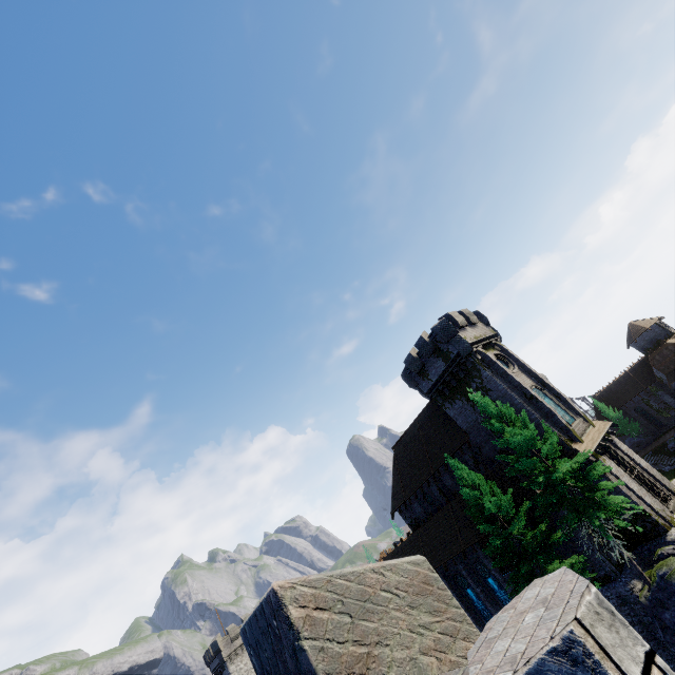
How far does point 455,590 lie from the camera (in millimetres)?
30375

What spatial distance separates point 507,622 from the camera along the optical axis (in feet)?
4.91

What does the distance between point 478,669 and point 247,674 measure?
239 feet

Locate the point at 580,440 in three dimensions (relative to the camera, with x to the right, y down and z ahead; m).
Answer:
(17.85, 7.55, 24.78)

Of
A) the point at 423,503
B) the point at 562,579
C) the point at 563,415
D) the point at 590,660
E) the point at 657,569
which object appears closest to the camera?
the point at 590,660

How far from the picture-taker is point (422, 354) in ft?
104

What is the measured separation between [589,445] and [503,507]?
8.37 metres

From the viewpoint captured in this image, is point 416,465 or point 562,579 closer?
point 562,579

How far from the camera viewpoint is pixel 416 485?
35.5m

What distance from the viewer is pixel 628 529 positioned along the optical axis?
2253cm

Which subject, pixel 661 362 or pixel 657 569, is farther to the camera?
pixel 661 362

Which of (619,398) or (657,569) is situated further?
(619,398)

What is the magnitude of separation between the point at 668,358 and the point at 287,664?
6609cm

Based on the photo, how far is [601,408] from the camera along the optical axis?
55.7 metres

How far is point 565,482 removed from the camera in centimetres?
1933

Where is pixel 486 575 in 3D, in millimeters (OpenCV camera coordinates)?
(12326, 19643, 27875)

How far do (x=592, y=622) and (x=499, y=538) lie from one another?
25.5 metres

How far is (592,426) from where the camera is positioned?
2684cm

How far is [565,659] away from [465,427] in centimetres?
3196

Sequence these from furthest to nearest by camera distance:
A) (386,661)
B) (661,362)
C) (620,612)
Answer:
(661,362) > (620,612) > (386,661)

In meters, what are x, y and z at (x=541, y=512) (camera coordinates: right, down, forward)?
(12.41, 10.62, 20.53)

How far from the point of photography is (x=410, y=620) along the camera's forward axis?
2.49m

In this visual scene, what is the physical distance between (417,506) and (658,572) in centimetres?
2119
